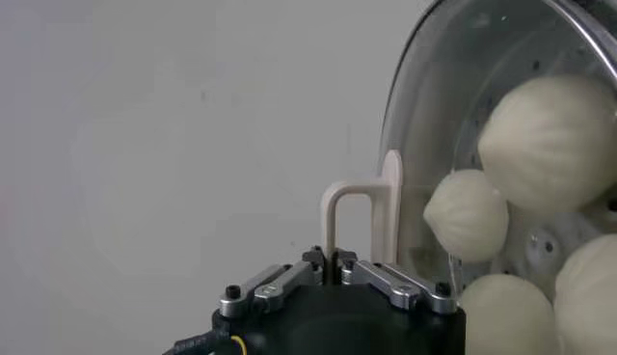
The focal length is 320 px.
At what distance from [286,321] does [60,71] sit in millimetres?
546

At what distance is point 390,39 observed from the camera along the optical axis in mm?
467

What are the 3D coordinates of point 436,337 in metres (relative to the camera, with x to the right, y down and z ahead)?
(0.052, 0.065, 0.131)

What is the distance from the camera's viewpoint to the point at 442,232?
0.867ft

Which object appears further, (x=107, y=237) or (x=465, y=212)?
(x=107, y=237)

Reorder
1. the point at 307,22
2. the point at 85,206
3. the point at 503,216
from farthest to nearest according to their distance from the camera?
1. the point at 85,206
2. the point at 307,22
3. the point at 503,216

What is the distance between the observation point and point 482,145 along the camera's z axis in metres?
0.19

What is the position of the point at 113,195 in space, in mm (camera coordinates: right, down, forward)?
(-312, 23, 495)

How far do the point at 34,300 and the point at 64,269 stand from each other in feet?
0.24

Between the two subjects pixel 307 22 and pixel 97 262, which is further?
pixel 97 262

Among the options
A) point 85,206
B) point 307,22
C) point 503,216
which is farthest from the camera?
point 85,206

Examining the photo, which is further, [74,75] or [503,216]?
[74,75]

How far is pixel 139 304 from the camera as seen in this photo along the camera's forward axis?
0.52 metres

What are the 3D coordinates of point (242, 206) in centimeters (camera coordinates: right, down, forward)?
(-10.8, 4.1, 49.4)

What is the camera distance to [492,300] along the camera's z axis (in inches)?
8.03

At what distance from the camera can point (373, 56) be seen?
1.542 feet

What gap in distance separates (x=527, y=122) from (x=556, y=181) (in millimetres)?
34

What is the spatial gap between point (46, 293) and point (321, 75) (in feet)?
1.85

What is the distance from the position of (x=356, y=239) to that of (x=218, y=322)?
14.93 inches

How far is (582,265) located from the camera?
0.13 metres

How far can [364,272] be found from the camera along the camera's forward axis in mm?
186

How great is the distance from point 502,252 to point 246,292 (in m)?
0.20

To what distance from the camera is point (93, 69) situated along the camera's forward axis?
1.551 ft
